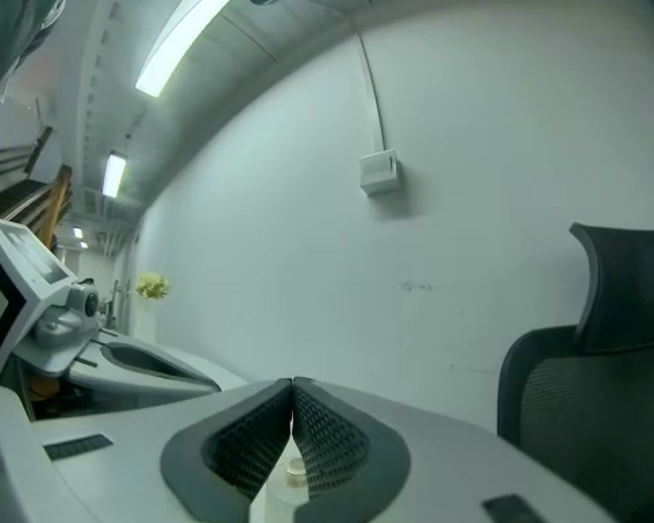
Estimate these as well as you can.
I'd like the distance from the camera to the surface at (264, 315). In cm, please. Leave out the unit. 58.9
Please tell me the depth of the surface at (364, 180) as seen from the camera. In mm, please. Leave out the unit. 457
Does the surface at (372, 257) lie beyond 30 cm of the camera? yep
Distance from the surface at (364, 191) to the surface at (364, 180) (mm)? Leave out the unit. 42
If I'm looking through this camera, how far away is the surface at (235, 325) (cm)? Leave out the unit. 65.4
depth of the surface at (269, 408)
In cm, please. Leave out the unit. 7.8
